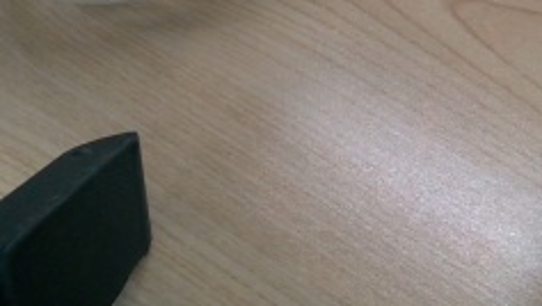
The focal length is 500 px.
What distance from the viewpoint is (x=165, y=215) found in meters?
0.10

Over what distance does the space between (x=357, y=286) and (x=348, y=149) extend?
0.091ft

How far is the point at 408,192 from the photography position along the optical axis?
0.323ft

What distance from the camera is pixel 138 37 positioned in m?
0.12

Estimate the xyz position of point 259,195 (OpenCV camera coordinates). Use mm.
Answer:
(-2, 8, 103)

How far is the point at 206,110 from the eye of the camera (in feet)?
0.37

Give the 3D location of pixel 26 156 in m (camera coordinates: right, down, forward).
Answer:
(-0.051, 0.000, 0.113)

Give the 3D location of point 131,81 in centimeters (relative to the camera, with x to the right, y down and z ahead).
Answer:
(-3.1, -1.7, 11.7)

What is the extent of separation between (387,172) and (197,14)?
6.0cm

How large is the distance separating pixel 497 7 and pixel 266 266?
0.261 feet

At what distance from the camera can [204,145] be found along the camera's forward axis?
0.356ft

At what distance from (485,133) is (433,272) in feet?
0.10

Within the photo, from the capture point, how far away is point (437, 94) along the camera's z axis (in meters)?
0.10

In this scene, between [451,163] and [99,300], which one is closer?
[99,300]

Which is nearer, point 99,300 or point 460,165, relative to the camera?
point 99,300

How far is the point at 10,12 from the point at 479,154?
0.12m

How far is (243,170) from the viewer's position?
10.5cm

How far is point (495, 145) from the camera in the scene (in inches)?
3.91

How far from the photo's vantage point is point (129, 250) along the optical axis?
0.271 feet

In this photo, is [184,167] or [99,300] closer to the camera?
[99,300]
